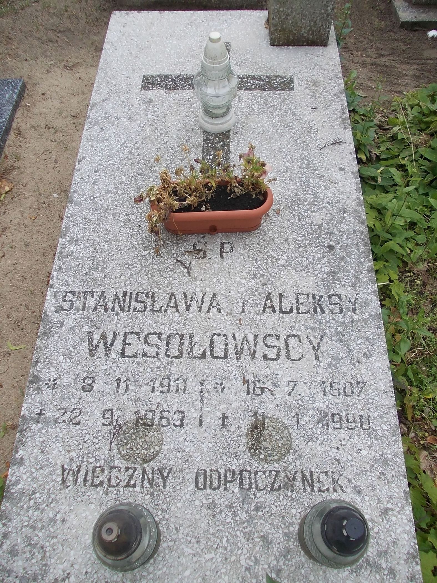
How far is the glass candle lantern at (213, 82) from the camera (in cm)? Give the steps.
Edge pixels: (215, 31), (215, 133)
Real span ≈ 29.3 cm
Apparent span = 133 - 31 = 102 px
Focal length ≈ 470 px
Distance = focal length × real span / apparent span = 470 × 29.3 / 102 = 135.0 cm
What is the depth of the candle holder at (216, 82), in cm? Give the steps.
Edge pixels: (216, 31), (216, 133)
Real span ≈ 29.3 cm
Apparent span = 133 - 31 = 102 px
Distance = focal length × real span / apparent span = 470 × 29.3 / 102 = 135.0 cm
